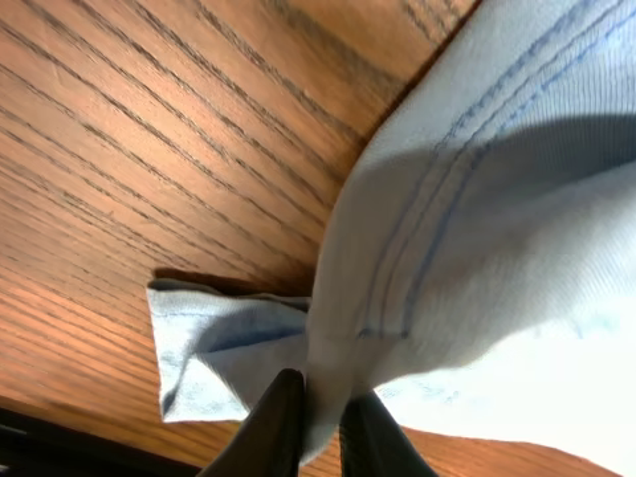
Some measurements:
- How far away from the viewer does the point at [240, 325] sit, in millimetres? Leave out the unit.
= 133
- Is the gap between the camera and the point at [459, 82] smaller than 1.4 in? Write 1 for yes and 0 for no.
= 0
